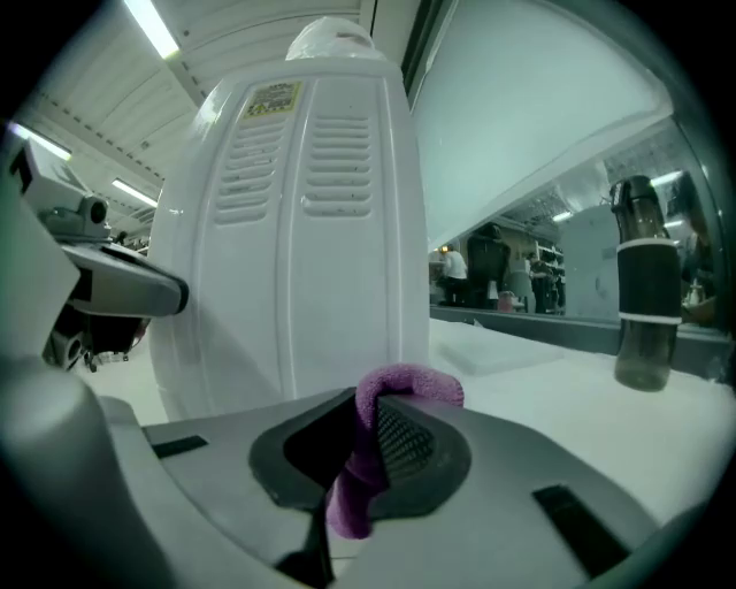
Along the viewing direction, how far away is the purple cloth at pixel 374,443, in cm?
9.5 centimeters
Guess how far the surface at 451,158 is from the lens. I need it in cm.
65.9 centimeters
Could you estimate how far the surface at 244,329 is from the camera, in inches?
4.4 inches
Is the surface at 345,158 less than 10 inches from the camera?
yep
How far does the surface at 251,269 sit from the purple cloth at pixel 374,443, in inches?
5.8 inches
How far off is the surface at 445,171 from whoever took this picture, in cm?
73.0 centimeters
